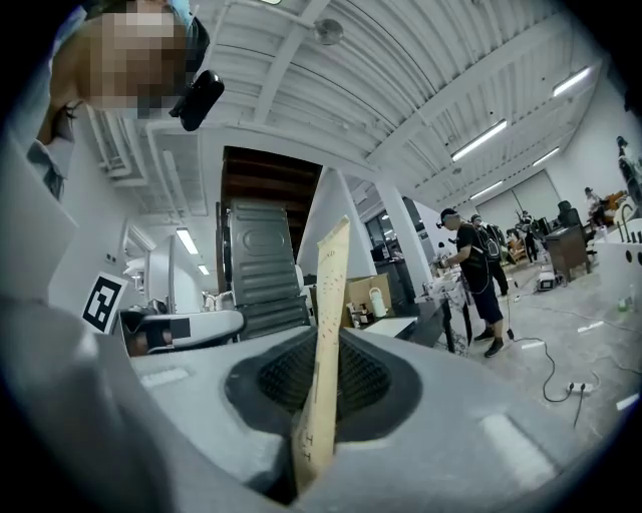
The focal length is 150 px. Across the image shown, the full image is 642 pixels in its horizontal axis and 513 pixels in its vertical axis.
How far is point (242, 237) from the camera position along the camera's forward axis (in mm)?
1047

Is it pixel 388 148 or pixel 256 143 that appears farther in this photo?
pixel 388 148

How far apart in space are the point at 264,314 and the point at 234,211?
2.658 feet

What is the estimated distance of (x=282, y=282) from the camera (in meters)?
1.11

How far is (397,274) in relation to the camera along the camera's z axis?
207.9 cm

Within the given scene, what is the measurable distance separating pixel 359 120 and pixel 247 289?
2239mm

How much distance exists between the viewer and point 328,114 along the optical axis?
55.46 inches

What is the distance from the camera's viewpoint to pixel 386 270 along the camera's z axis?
195.6cm

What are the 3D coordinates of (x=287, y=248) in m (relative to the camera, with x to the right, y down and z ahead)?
(-0.307, -0.027, 1.229)

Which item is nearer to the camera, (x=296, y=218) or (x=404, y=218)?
(x=404, y=218)

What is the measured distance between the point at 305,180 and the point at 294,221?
27.15 inches

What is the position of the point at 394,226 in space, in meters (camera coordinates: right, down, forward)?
(1.122, -0.405, 2.273)

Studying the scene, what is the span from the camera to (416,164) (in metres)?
2.53

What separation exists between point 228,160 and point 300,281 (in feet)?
5.14

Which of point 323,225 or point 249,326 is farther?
point 323,225

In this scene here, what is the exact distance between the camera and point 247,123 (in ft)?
3.49

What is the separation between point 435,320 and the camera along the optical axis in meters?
0.71
